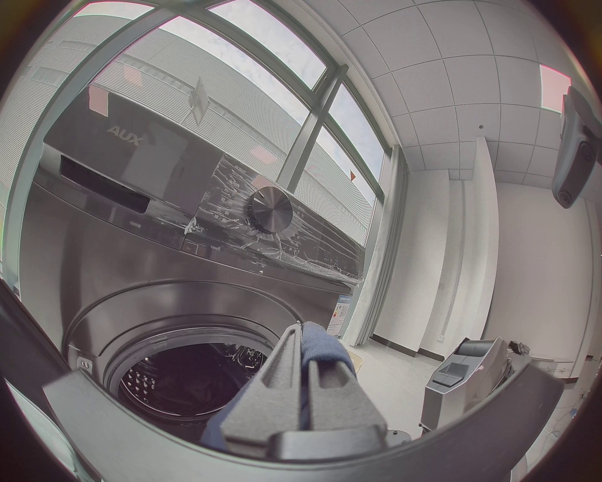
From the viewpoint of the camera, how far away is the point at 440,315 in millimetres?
1675

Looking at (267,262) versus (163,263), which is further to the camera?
(267,262)

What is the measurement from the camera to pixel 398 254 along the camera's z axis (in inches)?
86.06

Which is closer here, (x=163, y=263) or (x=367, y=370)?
(x=163, y=263)

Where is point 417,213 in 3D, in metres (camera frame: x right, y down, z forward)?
(1.795, -0.409, 2.151)

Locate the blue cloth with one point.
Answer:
[320,342]

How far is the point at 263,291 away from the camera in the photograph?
0.215 meters

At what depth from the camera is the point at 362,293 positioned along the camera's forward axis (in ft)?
5.870

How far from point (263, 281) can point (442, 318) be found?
8.717 ft

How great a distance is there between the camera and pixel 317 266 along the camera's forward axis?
0.265m

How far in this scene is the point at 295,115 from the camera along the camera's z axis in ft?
3.622

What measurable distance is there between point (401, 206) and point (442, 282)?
1.256 metres

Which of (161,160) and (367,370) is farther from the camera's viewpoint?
(367,370)

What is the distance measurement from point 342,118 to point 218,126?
1.254 meters

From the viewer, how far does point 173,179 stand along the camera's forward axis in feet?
0.415

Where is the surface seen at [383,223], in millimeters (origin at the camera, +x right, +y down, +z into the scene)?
(1044, -213, 1912)

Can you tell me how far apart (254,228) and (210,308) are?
112mm

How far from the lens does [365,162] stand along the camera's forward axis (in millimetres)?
1793
